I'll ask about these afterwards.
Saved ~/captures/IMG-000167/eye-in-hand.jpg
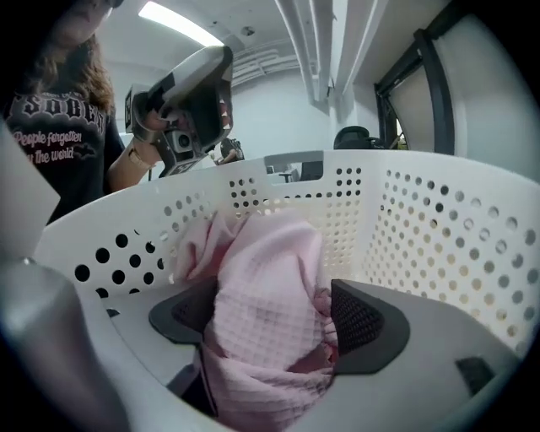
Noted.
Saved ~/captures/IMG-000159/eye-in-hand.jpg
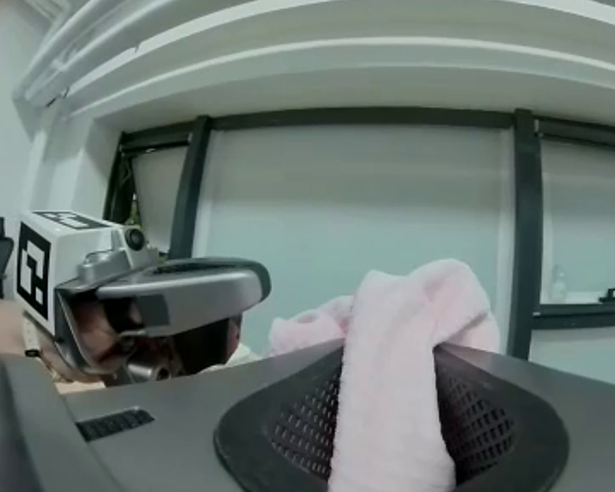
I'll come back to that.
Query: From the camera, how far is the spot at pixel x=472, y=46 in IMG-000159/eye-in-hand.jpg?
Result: 0.63 m
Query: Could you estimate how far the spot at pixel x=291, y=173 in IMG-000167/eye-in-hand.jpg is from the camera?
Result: 2.21 m
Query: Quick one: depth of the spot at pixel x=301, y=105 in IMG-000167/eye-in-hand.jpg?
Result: 1.89 m
